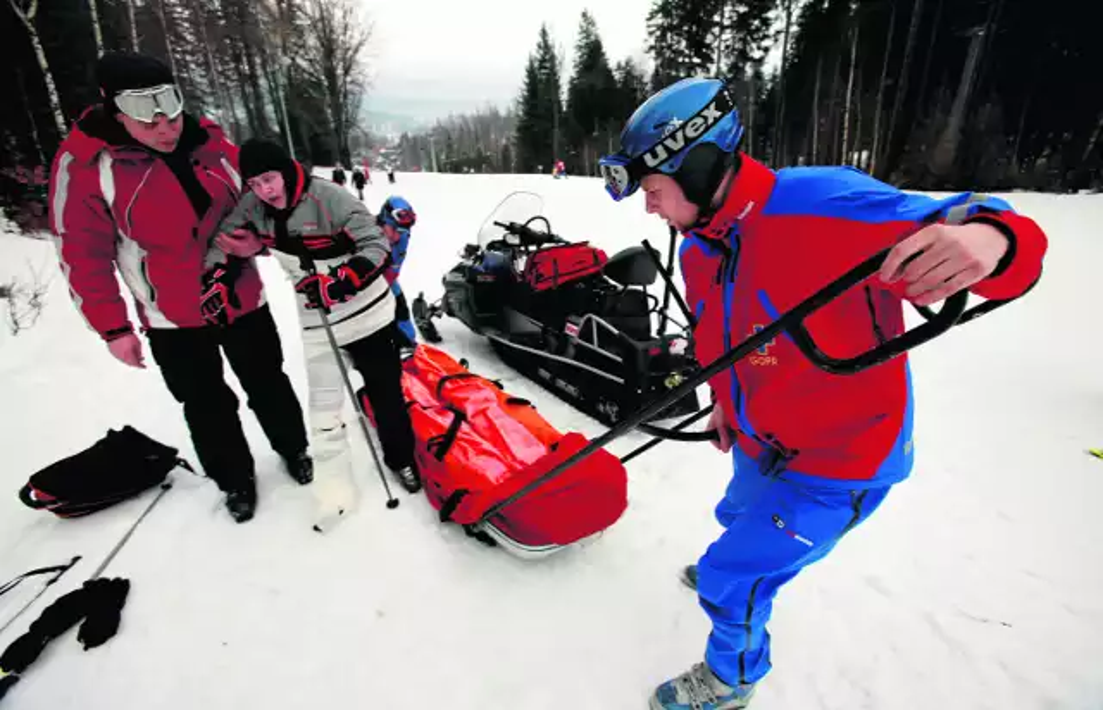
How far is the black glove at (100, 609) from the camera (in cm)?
213.9
